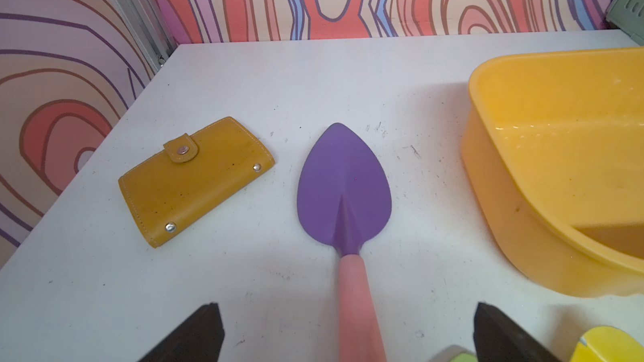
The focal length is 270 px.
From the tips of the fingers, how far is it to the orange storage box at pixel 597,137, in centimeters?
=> 27.6 centimeters.
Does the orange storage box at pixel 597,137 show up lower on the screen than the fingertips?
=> No.
